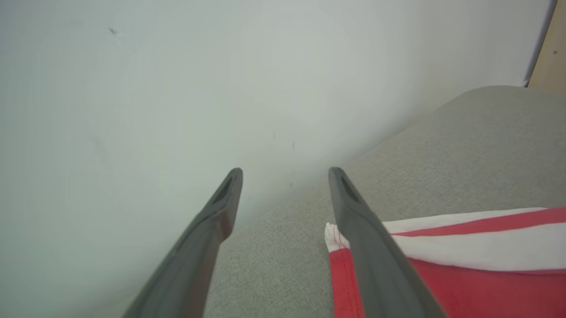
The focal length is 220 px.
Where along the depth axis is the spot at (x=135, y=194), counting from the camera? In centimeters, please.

Depth: 32.7 cm.

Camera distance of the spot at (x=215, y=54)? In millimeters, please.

It's 303 mm away.

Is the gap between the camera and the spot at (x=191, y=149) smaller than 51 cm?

yes

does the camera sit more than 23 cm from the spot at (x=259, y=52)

yes

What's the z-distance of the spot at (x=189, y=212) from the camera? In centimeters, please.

Roughly 38.2 cm.

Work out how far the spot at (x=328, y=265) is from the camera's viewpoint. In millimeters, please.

That's 211 mm.

